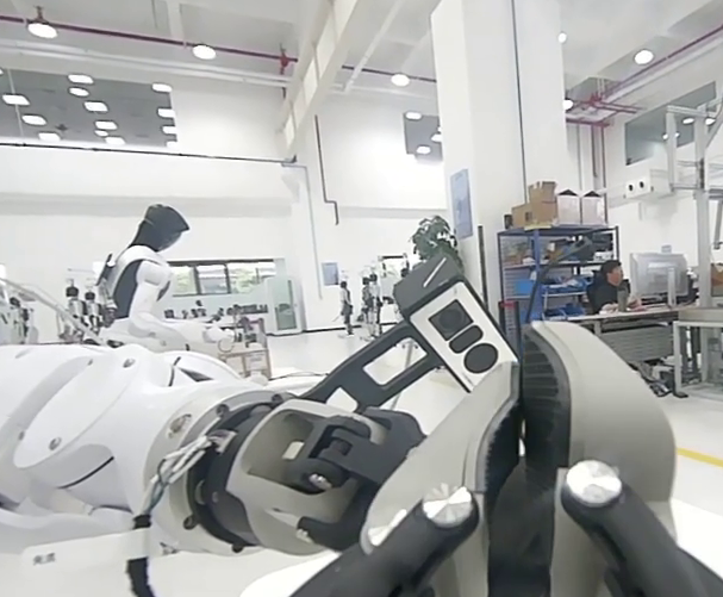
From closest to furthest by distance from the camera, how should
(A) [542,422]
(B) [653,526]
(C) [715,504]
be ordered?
(B) [653,526], (A) [542,422], (C) [715,504]

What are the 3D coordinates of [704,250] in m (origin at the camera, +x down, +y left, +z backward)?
(-0.421, -2.798, -3.847)

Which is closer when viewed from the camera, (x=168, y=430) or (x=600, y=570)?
(x=600, y=570)

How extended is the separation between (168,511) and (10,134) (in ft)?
30.61

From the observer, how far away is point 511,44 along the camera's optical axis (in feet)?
16.38

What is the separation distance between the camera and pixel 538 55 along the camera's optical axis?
5.00 meters

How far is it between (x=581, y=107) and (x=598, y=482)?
28.054ft

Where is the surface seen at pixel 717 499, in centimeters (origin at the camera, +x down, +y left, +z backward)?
(86.5, -150.9, -188.5)

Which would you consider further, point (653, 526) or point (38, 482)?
point (38, 482)

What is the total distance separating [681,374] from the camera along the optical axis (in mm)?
3762

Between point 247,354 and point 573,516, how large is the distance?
121.19 inches

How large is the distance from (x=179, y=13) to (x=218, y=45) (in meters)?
0.69

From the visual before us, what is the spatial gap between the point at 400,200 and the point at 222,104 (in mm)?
2763

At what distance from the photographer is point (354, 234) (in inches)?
310.83

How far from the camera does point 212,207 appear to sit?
8.29 metres

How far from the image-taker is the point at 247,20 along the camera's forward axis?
26.806ft

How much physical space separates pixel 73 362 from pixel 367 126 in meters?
8.06

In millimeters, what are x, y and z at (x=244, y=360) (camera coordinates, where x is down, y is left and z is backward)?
(348, 562, -3069)

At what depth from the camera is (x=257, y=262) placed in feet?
26.56

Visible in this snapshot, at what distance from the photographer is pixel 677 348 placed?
369.6cm

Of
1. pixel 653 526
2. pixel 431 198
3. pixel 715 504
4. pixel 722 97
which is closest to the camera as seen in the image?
pixel 653 526

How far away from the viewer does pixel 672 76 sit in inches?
276.42

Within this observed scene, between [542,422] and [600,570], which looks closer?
[600,570]
